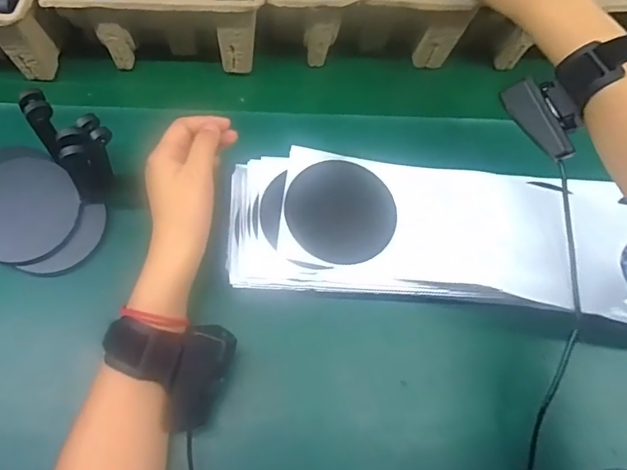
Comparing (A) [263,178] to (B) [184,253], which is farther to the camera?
(A) [263,178]

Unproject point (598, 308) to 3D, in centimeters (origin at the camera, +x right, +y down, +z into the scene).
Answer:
(22.7, 5.3, 43.5)

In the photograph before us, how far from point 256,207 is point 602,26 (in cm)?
29.8

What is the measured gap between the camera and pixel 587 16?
1.199ft

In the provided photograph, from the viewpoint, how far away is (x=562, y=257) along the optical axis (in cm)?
41.3

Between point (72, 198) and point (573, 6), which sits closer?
point (573, 6)

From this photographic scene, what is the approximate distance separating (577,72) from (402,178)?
15.2 cm

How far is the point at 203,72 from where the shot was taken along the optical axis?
1.748 ft

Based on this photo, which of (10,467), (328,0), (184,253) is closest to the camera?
(184,253)

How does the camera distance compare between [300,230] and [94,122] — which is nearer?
[94,122]

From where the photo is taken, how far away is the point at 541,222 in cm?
42.2

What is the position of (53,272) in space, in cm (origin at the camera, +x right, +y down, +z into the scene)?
(-23.9, 3.3, 40.7)

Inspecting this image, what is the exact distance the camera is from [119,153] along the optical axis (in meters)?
0.475

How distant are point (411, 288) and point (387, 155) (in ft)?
0.581

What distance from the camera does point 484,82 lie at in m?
0.581

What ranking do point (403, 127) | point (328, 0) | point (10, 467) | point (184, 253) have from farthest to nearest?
point (403, 127) → point (328, 0) → point (10, 467) → point (184, 253)

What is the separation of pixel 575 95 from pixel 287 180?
231 mm

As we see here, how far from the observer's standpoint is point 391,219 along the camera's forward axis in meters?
0.424

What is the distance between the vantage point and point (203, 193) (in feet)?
1.122

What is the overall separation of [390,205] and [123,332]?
24.1cm

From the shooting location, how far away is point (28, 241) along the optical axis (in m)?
0.393

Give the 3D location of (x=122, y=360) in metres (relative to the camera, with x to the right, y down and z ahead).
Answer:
(-0.136, 0.086, 0.329)

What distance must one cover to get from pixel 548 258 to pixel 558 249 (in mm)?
11
